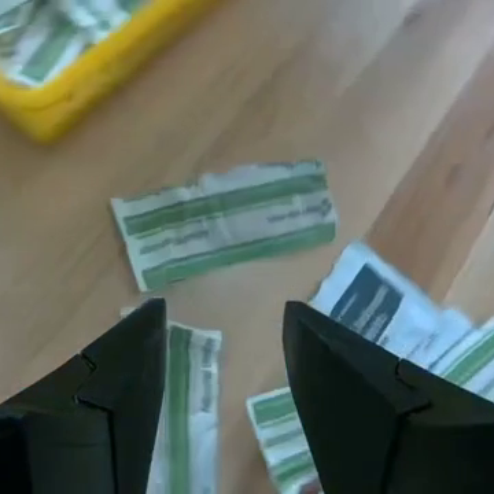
> Am I to the right of the green-striped strip at 188,266, meaning I should slide left? True or false?
true
> In the direction the gripper is pointing, how far off is the green-and-white strip packet at 255,213?
Around 2.6 inches forward.
> Looking at the gripper, is the green-and-white strip packet at 255,213 off to its left or its right?
right
> Which way, up or down in the wrist camera picture, should the jaws move so they point straight at the yellow bin at 44,109?
That's a move up.
